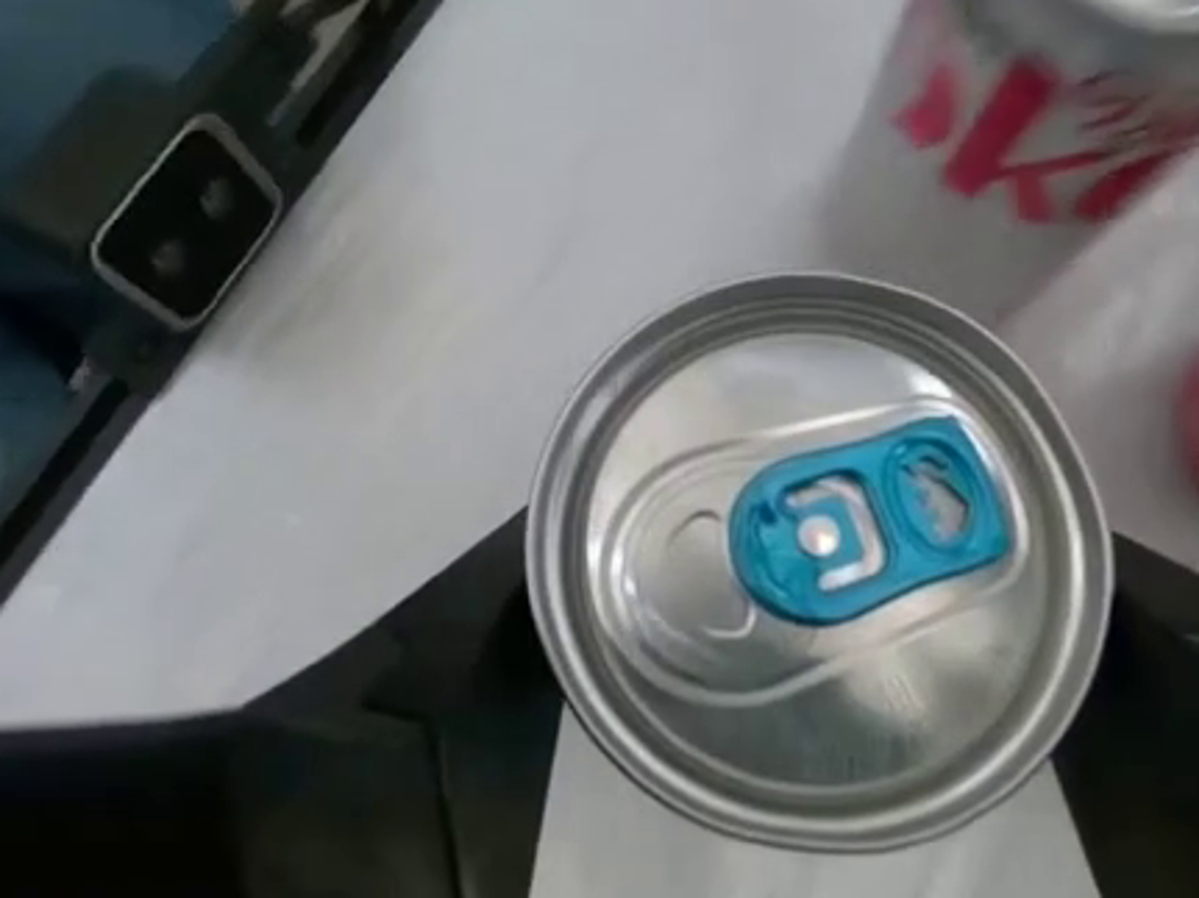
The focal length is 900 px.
> Any idea how wide the silver can at <822, 579> is? Answer in centimetres. Roughly is fine. Tell me briefly.
For the silver can at <822, 579>, the width is 5cm.
> In this picture, how far from the camera is the silver can at <822, 579>? Answer in centimetres. Roughly is fine. Tell me briefly.
In this image, the depth of the silver can at <822, 579> is roughly 8cm.
